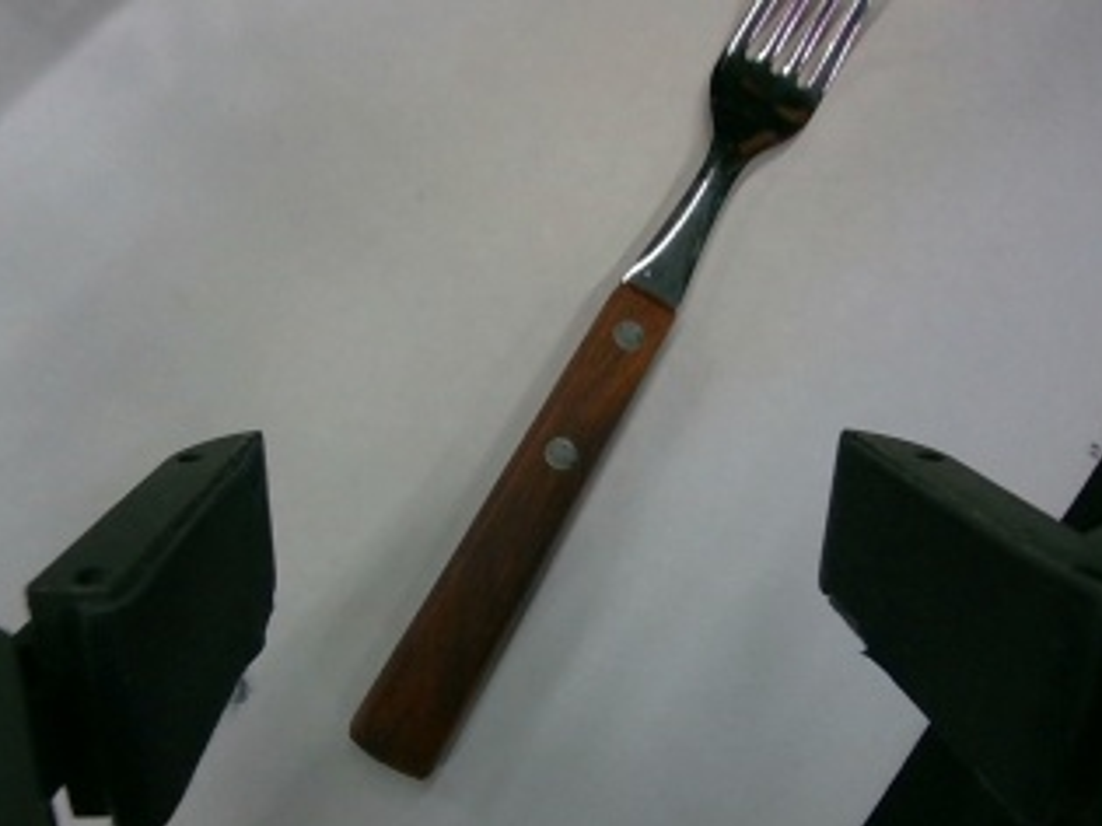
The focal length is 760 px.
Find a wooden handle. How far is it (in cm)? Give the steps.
Location: (421, 698)
Endpoints: (382, 761), (657, 302)
Size in the image = sqrt((657 - 382)**2 + (761 - 302)**2) = 535 px
Actual size ~ 9.8 cm
Distance = focal length * actual size / size in the image = 760 * 9.8 / 535 = 13.9 cm
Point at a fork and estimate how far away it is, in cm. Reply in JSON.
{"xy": [785, 50], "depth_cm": 17.2}
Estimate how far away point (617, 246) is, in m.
0.160
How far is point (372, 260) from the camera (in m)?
0.156
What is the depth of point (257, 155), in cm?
15.9
